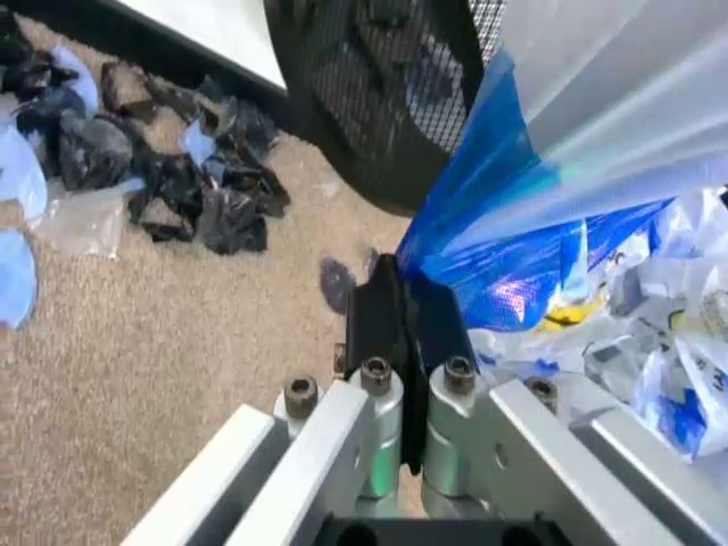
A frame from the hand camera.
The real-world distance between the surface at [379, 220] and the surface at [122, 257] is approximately 38.2 centimeters.
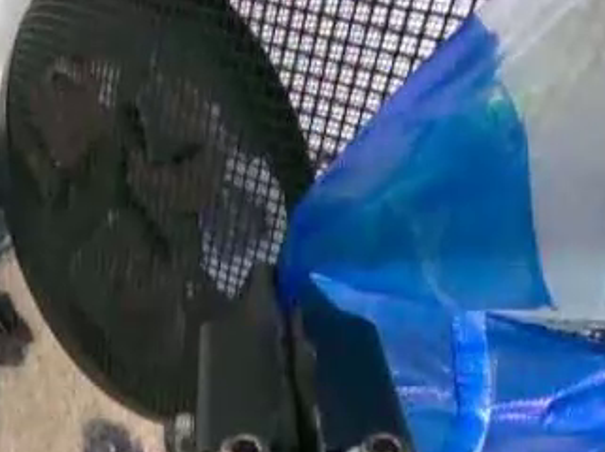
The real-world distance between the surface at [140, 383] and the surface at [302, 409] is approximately 17.0 centimeters.
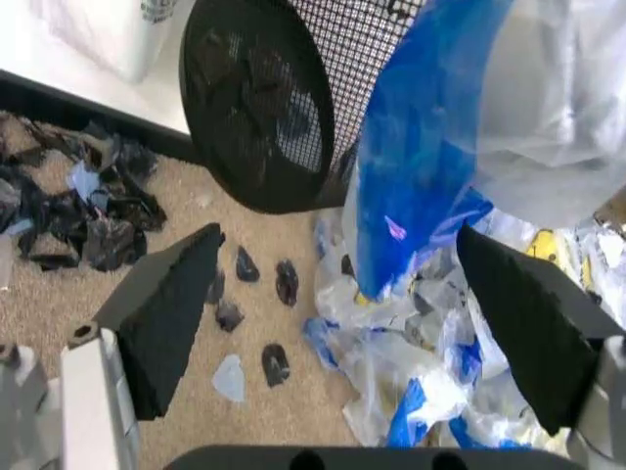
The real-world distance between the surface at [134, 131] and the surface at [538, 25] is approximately 54.6 centimeters.
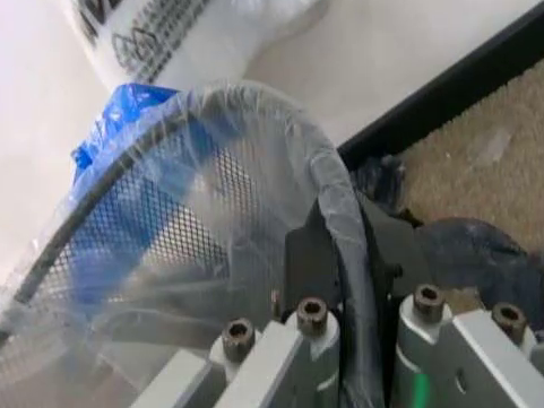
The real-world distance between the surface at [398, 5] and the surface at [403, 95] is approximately 8.2 centimeters.
